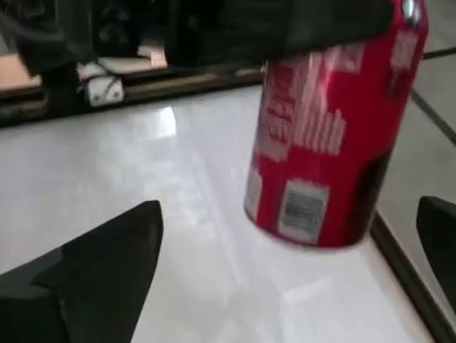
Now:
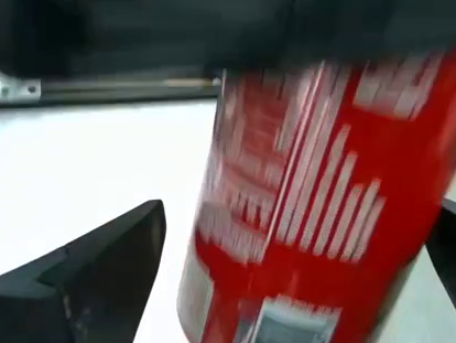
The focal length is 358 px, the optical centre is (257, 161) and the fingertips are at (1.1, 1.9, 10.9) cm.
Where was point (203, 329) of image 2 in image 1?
[257, 205]
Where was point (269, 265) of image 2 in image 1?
[290, 161]
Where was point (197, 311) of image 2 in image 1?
[254, 197]
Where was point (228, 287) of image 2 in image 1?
[269, 177]
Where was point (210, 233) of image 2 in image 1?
[260, 150]
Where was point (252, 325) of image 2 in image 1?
[282, 198]
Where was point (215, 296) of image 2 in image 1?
[262, 184]
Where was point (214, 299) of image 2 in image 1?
[262, 186]
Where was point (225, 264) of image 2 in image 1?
[267, 164]
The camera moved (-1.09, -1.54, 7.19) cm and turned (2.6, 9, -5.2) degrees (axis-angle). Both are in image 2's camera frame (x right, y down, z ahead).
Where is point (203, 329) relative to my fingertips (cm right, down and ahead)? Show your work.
Match in image 1: (257, 205)
Lens distortion: small
Corrected for the turn = (257, 205) rotated by (-2.6, -9, 5.2) degrees = (195, 220)
Shift in y = 220 - 329 = -109 px
Pixels from centre = 220 - 161 = 59 px
Depth = (focal length × move down - pixels from centre × move ahead) / shift = (358 × (-1.54) - 59 × 7.19) / (-109) = (-551.32 - 424.21) / (-109) = -975.53 / (-109) = 8.9 cm
Right of the camera = (x - centre x) × depth / focal length = (203 - 257) × 8.9 / 358 = -1.3 cm
Down from the camera = (y - centre y) × depth / focal length = (329 - 161) × 8.9 / 358 = 4.2 cm
Offset = (right, down, depth) - fingertips = (-1.3, 4.2, 8.9) - (1.1, 1.9, 10.9) = (-2.4, 2.3, -2.0) cm
Between the fingers? maybe
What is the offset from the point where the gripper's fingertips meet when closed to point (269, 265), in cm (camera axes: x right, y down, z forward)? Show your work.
Match in image 1: (290, 161)
Lens distortion: small
Corrected for the turn = (290, 161) rotated by (-2.6, -9, 5.2) degrees = (233, 178)
Shift in y = 178 - 265 = -87 px
Pixels from centre = 178 - 161 = 17 px
Depth = (focal length × move down - pixels from centre × move ahead) / shift = (358 × (-1.54) - 17 × 7.19) / (-87) = (-551.32 - 122.23) / (-87) = -673.55 / (-87) = 7.7 cm
Right of the camera = (x - centre x) × depth / focal length = (269 - 257) × 7.7 / 358 = 0.3 cm
Down from the camera = (y - centre y) × depth / focal length = (265 - 161) × 7.7 / 358 = 2.2 cm
Offset = (right, down, depth) - fingertips = (0.3, 2.2, 7.7) - (1.1, 1.9, 10.9) = (-0.8, 0.3, -3.2) cm
Between the fingers? maybe
